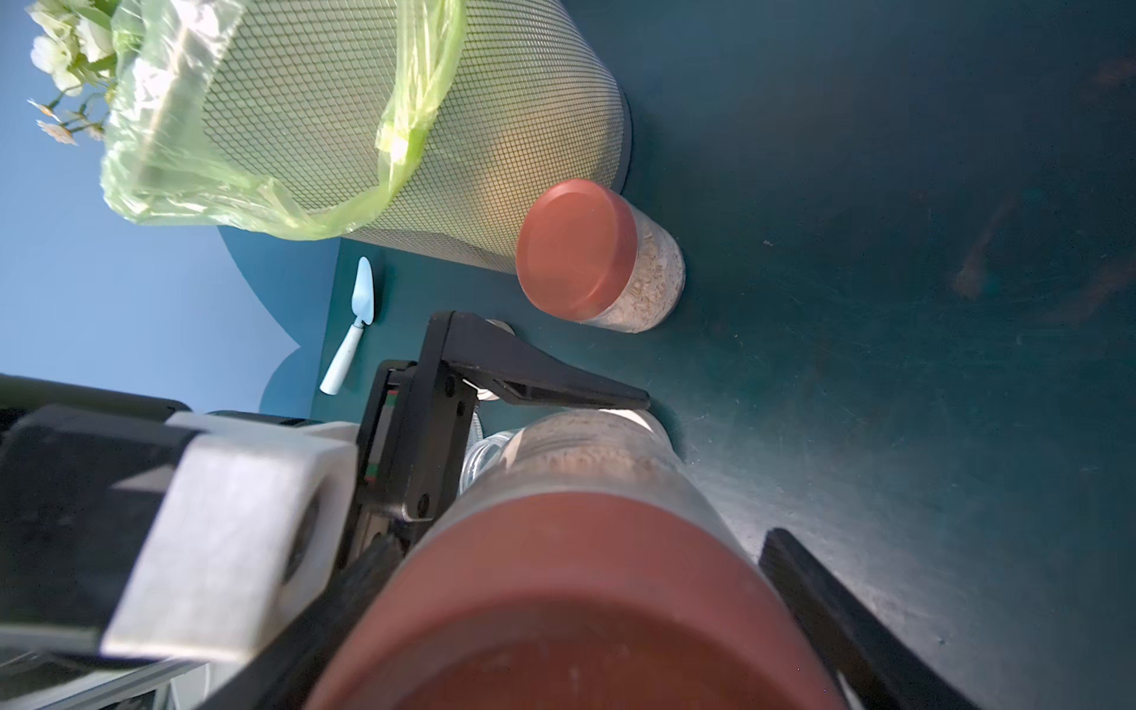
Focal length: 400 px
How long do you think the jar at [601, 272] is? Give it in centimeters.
From one end to the other, the jar at [601, 272] is roughly 12.3 cm.
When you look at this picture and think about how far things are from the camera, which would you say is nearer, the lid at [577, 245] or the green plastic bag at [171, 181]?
Of the green plastic bag at [171, 181] and the lid at [577, 245], the one nearer the lens is the green plastic bag.
